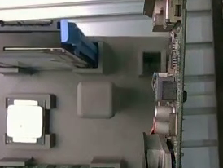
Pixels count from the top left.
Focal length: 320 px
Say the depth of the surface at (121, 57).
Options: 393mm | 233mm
393mm
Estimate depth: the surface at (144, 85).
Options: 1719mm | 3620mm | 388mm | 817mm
388mm
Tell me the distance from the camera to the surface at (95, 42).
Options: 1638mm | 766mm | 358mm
358mm
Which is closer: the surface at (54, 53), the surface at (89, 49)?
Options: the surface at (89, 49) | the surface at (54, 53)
the surface at (54, 53)
